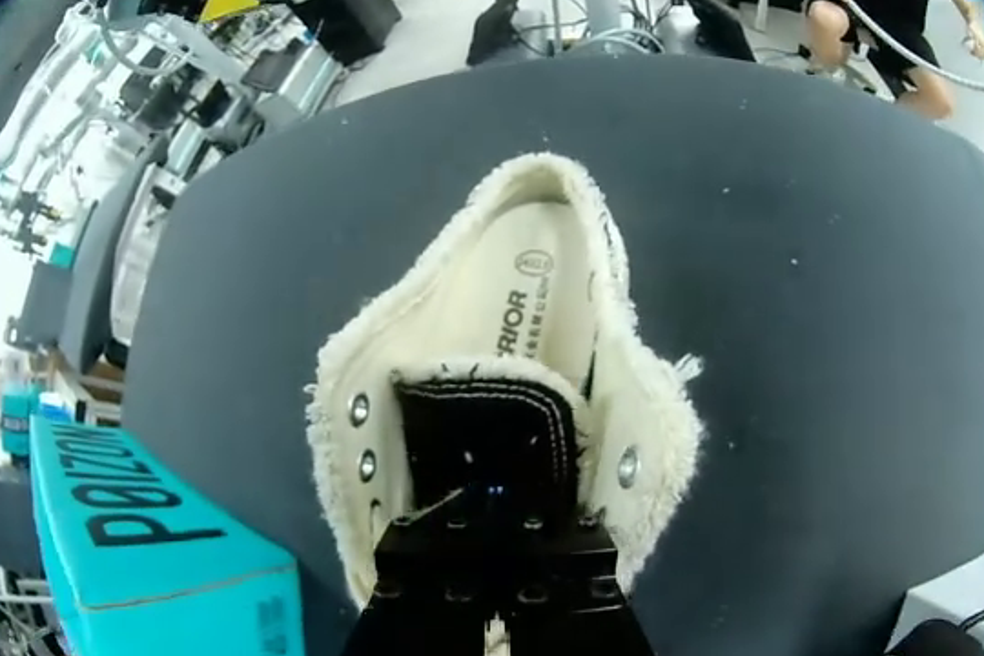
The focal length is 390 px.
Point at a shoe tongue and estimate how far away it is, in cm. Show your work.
Location: (489, 432)
Edge pixels: (405, 439), (576, 439)
Apparent span = 576 - 405 = 171 px
Actual span ≈ 5.7 cm
Distance from the camera = focal length · actual span / apparent span = 390 · 5.7 / 171 = 13.0 cm
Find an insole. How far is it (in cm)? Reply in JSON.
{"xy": [512, 299], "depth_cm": 16.4}
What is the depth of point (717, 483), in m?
0.15
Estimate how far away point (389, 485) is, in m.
0.12
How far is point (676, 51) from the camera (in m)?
0.69
